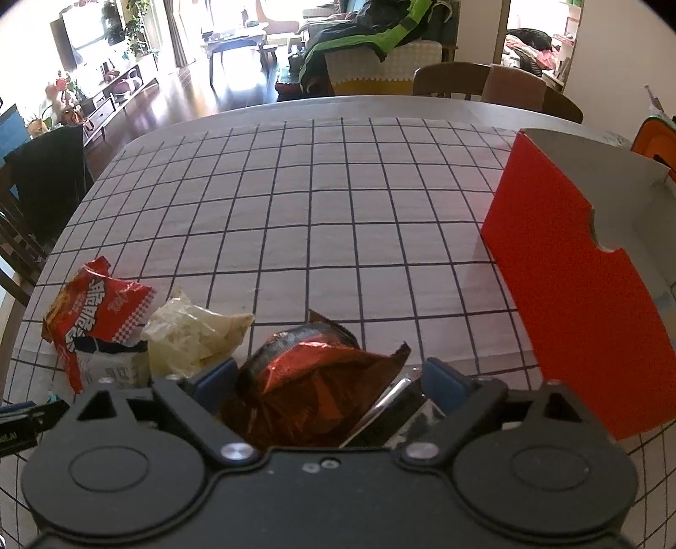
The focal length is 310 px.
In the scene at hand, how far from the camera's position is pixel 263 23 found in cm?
263.1

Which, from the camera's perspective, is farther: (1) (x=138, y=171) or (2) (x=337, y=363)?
(1) (x=138, y=171)

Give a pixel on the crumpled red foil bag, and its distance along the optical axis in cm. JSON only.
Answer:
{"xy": [312, 380], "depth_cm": 11.8}

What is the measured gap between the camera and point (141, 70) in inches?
97.04

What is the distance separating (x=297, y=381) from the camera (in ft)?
0.381

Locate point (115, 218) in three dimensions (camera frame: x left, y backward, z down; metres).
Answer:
(0.250, -0.296, -0.081)

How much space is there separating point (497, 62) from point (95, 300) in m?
2.327

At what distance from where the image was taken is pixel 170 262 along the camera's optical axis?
253 millimetres

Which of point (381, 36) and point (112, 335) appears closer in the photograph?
point (112, 335)

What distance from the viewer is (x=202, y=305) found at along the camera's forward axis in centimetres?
22.7

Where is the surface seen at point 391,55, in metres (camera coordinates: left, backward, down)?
(-0.322, -1.317, -1.236)

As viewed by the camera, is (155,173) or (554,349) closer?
(554,349)

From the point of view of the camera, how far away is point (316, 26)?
176.9 cm

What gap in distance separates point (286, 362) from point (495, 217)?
205 millimetres

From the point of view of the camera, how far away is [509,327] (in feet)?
0.675

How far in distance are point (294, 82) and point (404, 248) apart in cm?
232.4

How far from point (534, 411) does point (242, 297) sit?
0.205 meters

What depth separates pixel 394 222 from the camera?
0.268 metres
